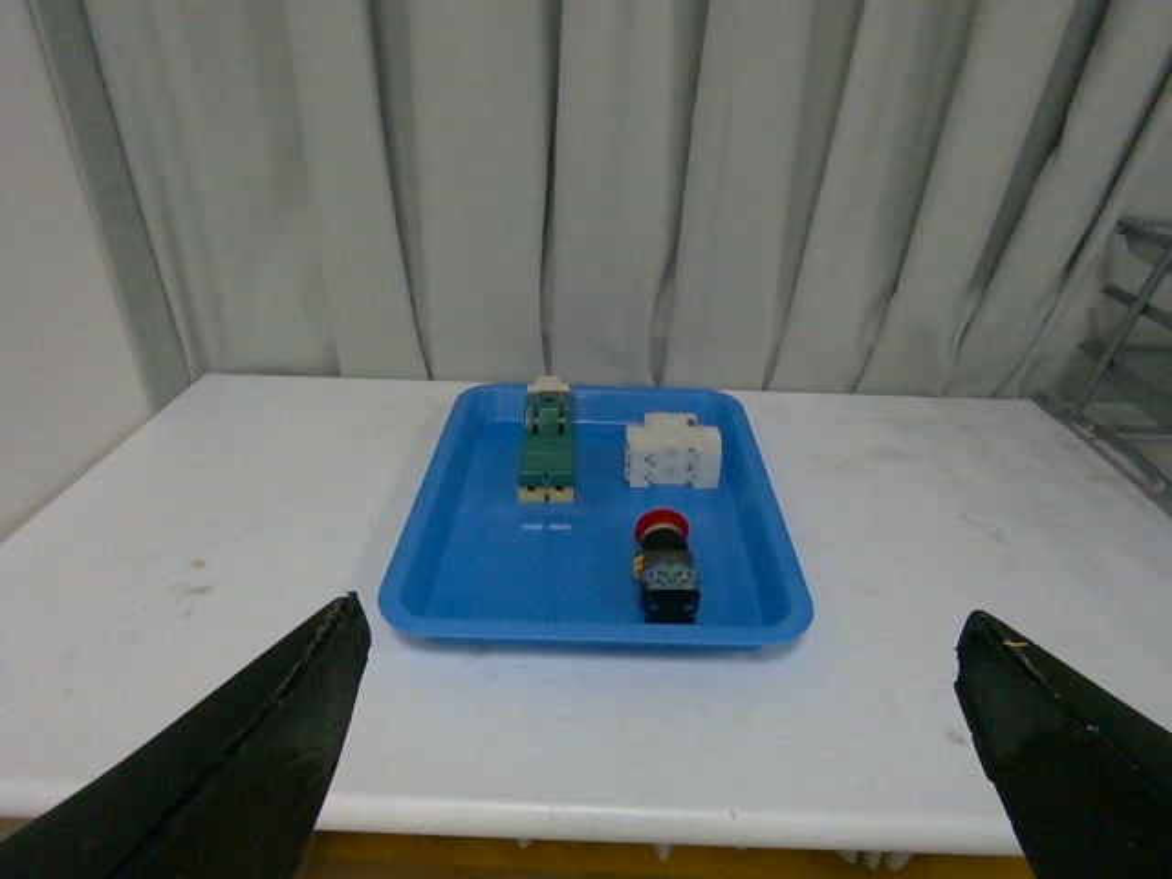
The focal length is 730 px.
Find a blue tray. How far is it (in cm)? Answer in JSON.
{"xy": [489, 566], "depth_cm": 51.4}
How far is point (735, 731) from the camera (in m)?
0.403
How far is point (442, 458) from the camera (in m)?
0.577
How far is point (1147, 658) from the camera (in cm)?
45.8
